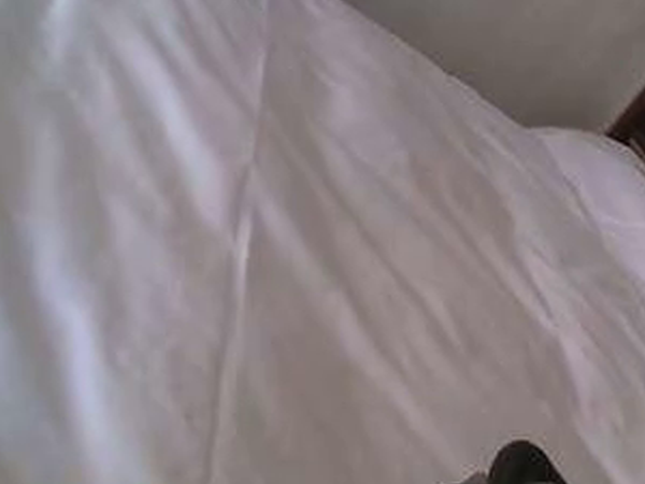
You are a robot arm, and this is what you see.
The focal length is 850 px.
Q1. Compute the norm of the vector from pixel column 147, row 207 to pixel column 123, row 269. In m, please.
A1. 0.087m

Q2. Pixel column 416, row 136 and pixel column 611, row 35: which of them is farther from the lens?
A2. pixel column 611, row 35

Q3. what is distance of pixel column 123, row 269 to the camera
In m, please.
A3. 0.583m

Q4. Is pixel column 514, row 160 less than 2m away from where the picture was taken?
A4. yes

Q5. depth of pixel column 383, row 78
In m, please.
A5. 1.225m

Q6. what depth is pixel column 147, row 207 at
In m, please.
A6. 0.658m

